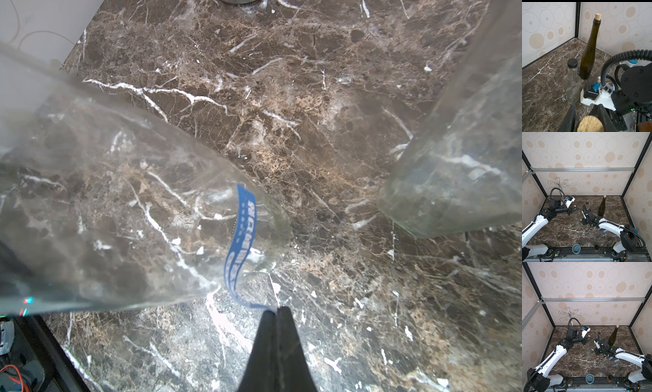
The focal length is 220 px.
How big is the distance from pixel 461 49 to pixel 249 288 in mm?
309

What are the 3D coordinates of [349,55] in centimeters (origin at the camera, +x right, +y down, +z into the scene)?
(10.2, -15.0, 24.3)

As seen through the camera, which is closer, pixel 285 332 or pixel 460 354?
pixel 285 332

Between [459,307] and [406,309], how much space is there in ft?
0.13

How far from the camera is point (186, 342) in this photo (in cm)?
23.4

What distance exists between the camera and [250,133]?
0.864 ft

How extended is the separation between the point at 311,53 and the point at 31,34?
51.9 cm

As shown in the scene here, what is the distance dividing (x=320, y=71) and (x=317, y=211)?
0.15m

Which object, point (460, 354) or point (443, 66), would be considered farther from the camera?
point (443, 66)

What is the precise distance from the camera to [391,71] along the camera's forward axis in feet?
0.73

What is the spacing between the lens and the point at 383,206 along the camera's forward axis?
0.18m

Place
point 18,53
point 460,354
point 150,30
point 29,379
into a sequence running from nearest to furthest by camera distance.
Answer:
point 460,354
point 29,379
point 150,30
point 18,53

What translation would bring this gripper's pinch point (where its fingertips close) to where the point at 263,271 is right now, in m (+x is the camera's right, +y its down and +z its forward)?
(-0.003, 0.021, 0.127)

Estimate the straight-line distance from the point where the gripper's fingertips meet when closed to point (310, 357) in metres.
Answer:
0.13

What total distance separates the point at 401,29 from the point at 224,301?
333 mm

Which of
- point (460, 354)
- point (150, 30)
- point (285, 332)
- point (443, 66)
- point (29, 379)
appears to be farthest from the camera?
point (150, 30)

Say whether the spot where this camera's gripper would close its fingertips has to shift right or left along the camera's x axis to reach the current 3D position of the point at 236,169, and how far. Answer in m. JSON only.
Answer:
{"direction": "left", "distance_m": 0.035}

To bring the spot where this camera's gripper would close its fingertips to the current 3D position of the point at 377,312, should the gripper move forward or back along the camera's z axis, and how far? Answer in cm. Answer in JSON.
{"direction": "forward", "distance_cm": 8.7}

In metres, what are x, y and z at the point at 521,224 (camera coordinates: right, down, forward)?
(0.209, 0.021, 0.160)

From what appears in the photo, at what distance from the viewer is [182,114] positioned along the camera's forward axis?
306 millimetres

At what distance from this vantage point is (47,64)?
1.500 feet

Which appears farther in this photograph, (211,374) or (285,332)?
(211,374)

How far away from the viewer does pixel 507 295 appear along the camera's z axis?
15.5 centimetres

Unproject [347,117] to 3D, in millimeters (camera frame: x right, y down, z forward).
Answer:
(94, -78, 228)

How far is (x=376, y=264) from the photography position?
19.0 centimetres

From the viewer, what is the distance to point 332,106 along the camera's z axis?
0.24m

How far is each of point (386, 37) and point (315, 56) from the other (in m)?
0.08
